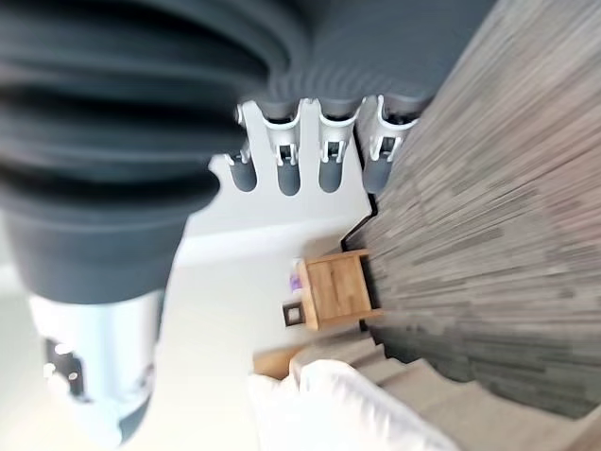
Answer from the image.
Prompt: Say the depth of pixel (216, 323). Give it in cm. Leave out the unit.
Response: 158.0

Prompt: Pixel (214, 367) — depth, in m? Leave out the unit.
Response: 1.519

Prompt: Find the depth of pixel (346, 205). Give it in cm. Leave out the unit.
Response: 139.5

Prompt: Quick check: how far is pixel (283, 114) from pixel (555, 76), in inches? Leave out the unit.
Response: 31.4

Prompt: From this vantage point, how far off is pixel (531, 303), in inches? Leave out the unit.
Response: 30.3

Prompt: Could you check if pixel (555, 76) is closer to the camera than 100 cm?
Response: Yes.

